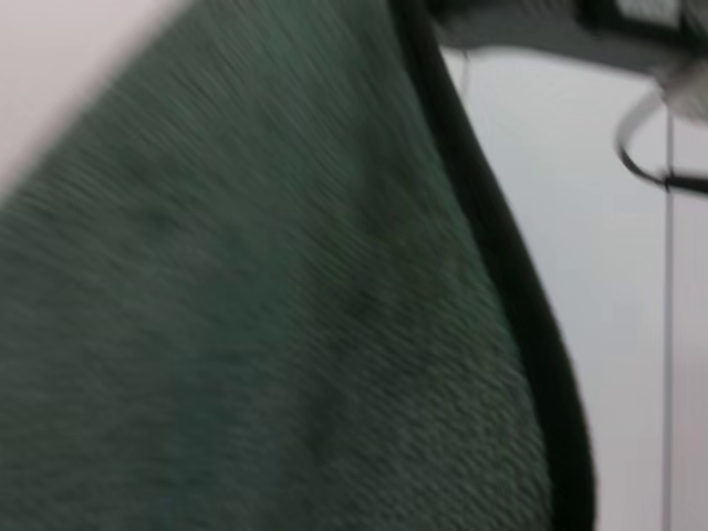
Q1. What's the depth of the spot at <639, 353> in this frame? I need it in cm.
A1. 73.2

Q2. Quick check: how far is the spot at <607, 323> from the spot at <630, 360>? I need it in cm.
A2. 5.0

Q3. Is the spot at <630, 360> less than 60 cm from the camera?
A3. nope

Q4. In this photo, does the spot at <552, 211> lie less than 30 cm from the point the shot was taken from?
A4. nope

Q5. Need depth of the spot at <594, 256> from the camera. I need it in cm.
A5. 71.5

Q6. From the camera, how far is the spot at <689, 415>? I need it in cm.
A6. 74.3

